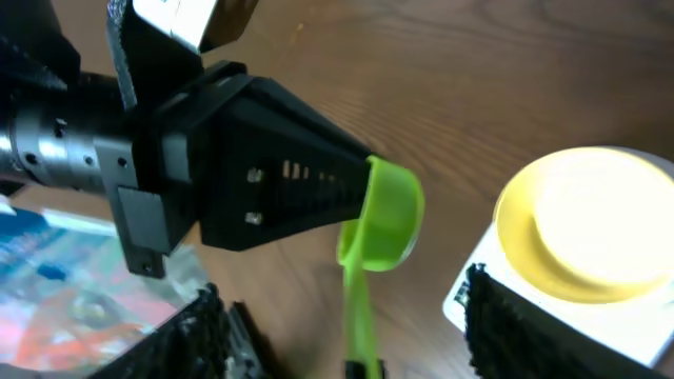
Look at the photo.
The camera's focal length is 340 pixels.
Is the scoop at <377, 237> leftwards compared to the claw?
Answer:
no
